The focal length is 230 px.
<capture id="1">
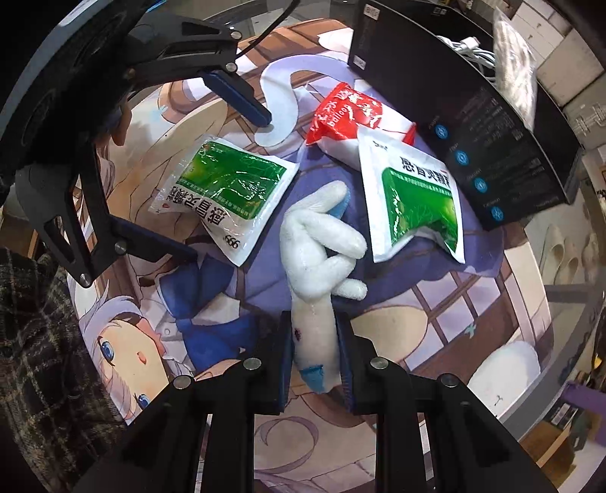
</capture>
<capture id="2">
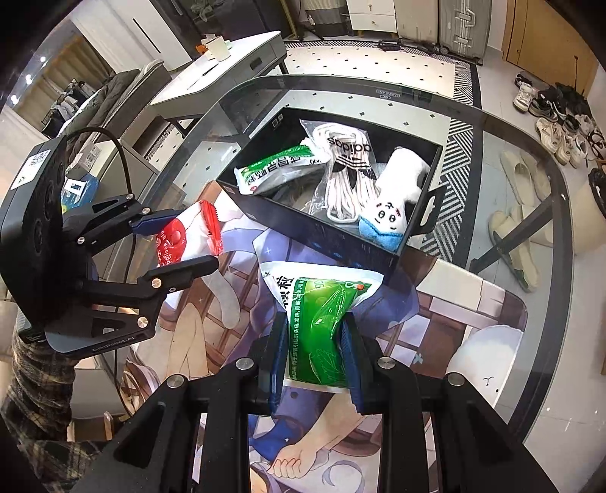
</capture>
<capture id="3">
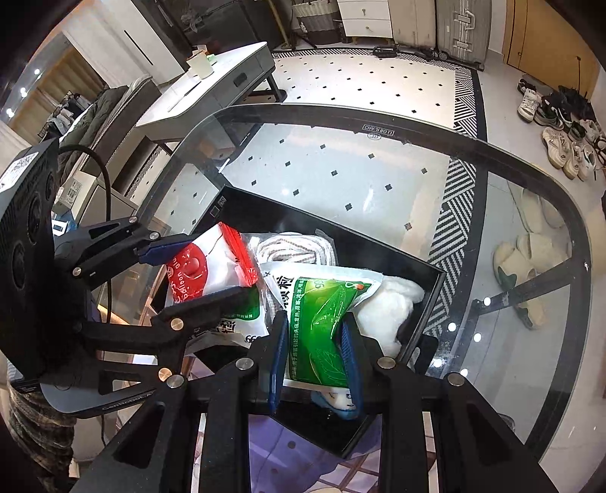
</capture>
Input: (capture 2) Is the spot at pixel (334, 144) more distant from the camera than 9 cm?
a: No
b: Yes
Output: b: Yes
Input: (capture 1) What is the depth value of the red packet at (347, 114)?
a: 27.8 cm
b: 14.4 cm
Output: b: 14.4 cm
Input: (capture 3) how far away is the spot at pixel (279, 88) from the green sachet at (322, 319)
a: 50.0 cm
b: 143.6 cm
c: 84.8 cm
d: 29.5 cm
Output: b: 143.6 cm
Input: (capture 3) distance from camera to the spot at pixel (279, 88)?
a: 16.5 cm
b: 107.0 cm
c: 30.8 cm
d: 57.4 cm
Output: b: 107.0 cm
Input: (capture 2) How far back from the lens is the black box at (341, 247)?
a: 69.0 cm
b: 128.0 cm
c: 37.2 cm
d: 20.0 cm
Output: d: 20.0 cm
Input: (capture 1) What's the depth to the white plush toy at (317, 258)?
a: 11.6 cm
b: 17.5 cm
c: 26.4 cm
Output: a: 11.6 cm
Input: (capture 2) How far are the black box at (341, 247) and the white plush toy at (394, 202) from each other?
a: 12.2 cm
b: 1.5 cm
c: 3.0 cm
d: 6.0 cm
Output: d: 6.0 cm
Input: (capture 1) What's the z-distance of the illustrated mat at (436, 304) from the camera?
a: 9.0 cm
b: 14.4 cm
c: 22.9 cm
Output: b: 14.4 cm
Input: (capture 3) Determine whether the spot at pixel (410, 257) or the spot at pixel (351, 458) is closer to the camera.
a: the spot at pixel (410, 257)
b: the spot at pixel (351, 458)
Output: a: the spot at pixel (410, 257)
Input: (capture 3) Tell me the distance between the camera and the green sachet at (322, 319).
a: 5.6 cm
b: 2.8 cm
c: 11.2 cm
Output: c: 11.2 cm
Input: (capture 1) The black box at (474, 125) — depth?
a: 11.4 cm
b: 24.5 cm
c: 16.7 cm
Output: a: 11.4 cm
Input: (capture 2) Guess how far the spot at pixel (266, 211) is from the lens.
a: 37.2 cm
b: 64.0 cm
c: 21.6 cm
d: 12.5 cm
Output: c: 21.6 cm
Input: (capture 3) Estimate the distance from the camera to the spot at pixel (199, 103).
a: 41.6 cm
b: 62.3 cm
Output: b: 62.3 cm
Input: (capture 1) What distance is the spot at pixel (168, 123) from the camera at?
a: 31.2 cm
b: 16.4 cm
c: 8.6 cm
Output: b: 16.4 cm
